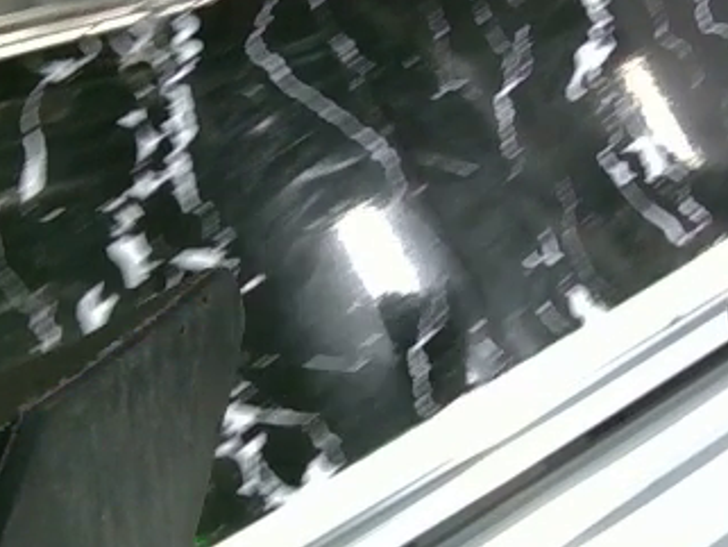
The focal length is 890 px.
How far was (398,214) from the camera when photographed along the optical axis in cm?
28.5

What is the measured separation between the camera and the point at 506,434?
0.941ft

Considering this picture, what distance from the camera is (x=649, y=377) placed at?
0.952 feet

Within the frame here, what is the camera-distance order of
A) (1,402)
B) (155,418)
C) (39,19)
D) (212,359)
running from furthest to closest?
(39,19), (212,359), (155,418), (1,402)

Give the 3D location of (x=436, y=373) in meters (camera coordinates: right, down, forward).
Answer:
(0.024, 0.031, 0.286)

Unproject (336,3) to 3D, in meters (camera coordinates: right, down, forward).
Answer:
(-0.009, -0.087, 0.284)

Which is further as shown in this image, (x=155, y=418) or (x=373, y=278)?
(x=373, y=278)

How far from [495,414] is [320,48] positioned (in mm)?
130

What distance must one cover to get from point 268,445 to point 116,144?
4.03 inches

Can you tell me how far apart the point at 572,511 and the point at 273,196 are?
13.9cm

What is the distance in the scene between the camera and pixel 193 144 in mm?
281

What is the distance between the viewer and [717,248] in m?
0.293

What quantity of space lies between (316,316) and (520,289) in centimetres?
6.6

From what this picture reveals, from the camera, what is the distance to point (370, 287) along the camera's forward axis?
11.21 inches

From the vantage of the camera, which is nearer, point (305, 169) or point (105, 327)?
point (105, 327)

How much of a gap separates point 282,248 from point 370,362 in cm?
4.5

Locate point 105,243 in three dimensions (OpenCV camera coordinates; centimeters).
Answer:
(-7.6, -1.0, 27.9)

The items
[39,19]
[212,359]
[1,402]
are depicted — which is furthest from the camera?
[39,19]

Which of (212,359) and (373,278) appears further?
(373,278)

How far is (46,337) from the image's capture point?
278 millimetres

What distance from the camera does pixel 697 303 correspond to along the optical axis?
0.958 ft

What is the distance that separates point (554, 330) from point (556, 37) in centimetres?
9.9

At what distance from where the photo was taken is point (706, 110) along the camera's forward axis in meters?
0.293
